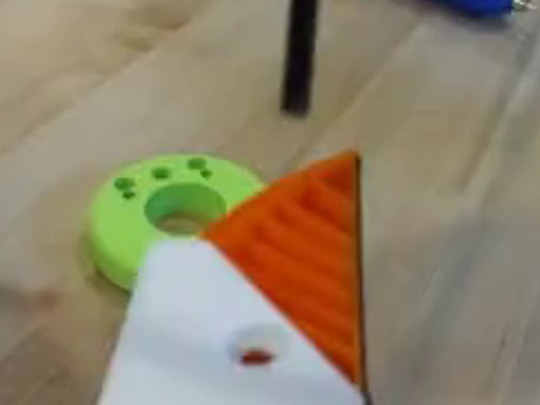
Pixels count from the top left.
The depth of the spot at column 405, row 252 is 410 mm.
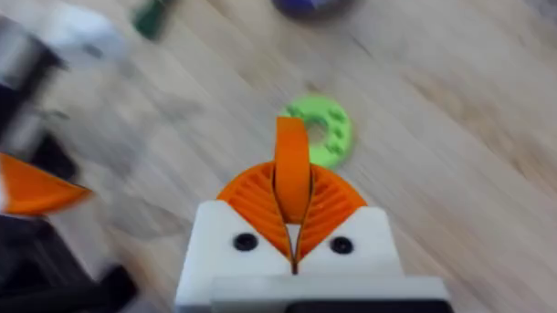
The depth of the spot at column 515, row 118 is 386 mm.
